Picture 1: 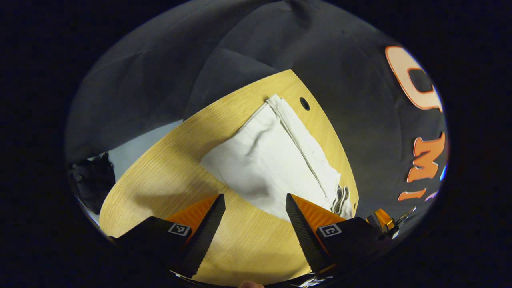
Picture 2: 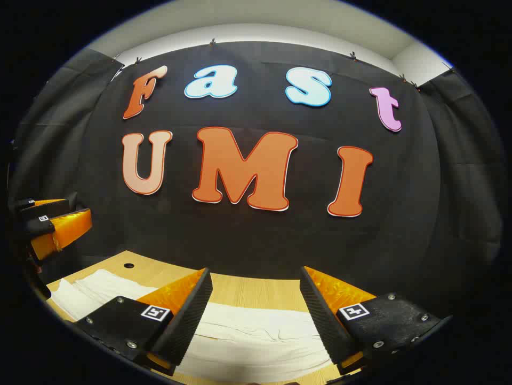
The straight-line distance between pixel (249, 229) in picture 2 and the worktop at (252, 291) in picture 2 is 290 millimetres.
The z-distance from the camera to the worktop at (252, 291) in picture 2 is 569 millimetres.
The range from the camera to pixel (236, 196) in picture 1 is 200 millimetres.
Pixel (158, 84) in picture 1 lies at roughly 299 millimetres from the camera.
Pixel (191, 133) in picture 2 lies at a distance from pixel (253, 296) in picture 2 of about 728 millimetres.
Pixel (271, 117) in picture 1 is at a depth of 299 millimetres.
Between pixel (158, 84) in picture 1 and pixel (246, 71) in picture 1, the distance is 345 millimetres.
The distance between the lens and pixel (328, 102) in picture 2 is 558 millimetres.
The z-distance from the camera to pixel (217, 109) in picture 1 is 224 millimetres.
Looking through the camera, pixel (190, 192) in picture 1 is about 158 millimetres away.
